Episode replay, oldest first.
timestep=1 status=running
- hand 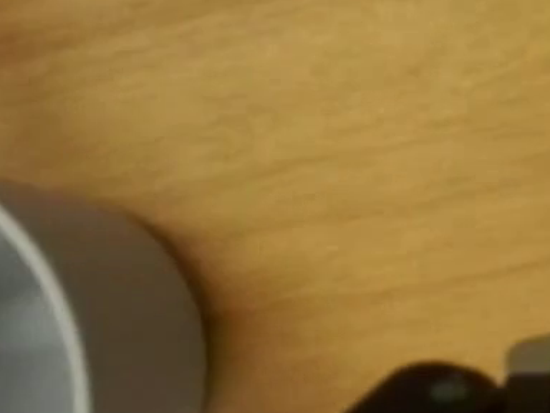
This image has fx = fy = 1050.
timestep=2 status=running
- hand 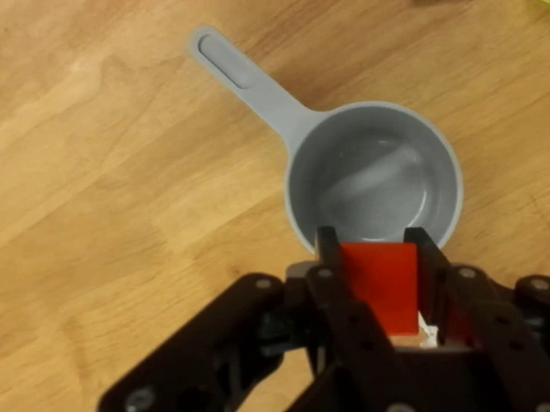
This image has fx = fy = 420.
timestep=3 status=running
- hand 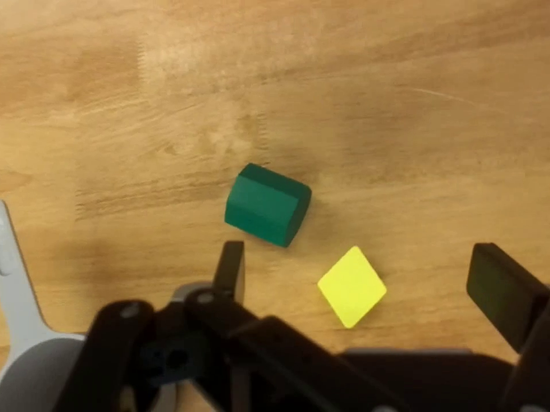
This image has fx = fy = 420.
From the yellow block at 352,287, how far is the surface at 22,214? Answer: 231 millimetres.
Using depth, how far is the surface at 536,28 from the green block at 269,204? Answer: 190 millimetres.
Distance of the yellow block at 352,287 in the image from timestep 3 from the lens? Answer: 212 millimetres.
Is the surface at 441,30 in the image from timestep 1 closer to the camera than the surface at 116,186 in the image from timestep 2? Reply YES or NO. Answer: YES.
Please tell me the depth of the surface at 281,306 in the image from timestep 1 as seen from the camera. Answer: 232 millimetres.
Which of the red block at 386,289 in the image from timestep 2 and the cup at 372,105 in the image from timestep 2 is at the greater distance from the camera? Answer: The cup.
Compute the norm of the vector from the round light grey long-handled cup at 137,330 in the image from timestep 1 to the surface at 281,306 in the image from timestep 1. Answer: 39 millimetres.
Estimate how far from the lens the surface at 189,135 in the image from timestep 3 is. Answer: 278 millimetres.
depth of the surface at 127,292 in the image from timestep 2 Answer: 307 millimetres.
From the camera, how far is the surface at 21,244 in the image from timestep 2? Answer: 331 millimetres.
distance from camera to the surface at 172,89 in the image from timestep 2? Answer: 295 millimetres.
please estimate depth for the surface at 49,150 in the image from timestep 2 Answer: 323 millimetres.
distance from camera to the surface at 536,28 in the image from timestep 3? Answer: 247 millimetres.
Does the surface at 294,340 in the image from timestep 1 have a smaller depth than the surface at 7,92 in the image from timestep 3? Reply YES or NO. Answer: YES.
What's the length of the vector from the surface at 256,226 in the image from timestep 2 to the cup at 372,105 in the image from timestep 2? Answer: 117 millimetres.
